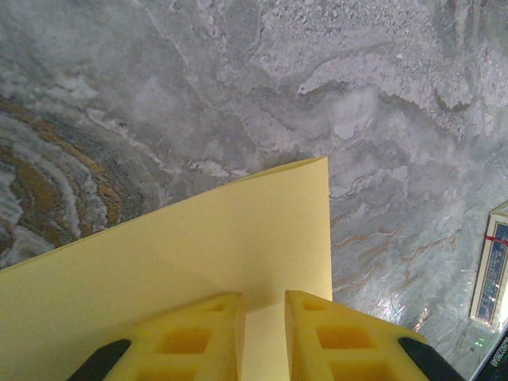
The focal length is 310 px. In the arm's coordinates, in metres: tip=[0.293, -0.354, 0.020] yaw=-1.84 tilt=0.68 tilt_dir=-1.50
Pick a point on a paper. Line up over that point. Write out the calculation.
Paper: at (222, 239)
Going straight down, the gripper lands at: (256, 303)
Offset right in the picture ≈ -0.012 m
Offset up in the picture ≈ 0.024 m
Picture right, in the arm's axes = (cos(yaw), sin(yaw)) = (cos(-1.84), sin(-1.84)) = (-0.266, -0.964)
Picture up, in the arm's axes = (-sin(yaw), cos(yaw)) = (0.964, -0.266)
Move = offset right * picture right + offset up * picture up = -0.012 * (-0.266, -0.964) + 0.024 * (0.964, -0.266) = (0.026, 0.005) m
Goal = tip + move = (0.293, -0.354) + (0.026, 0.005) = (0.319, -0.349) m
Distance to move = sqrt(0.026^2 + 0.005^2) = 0.026 m
Lined up already (within 0.02 m)? 0.026 >= 0.02, so no
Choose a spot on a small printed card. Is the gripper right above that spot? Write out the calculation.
Small printed card: at (493, 275)
Going straight down, the gripper lands at: (256, 303)
Offset right in the picture ≈ 0.205 m
Offset up in the picture ≈ -0.055 m, after correcting for the viewing angle (in raw pixels, the point is above the landing spot)
Picture right, in the arm's axes = (cos(yaw), sin(yaw)) = (cos(-1.84), sin(-1.84)) = (-0.266, -0.964)
Picture up, in the arm's axes = (-sin(yaw), cos(yaw)) = (0.964, -0.266)
Move = offset right * picture right + offset up * picture up = 0.205 * (-0.266, -0.964) + (-0.055) * (0.964, -0.266) = (-0.108, -0.183) m
Goal = tip + move = (0.293, -0.354) + (-0.108, -0.183) = (0.185, -0.537) m
Distance to move = sqrt((-0.108)^2 + (-0.183)^2) = 0.212 m
Lined up (within 0.02 m)? 0.212 >= 0.02, so no
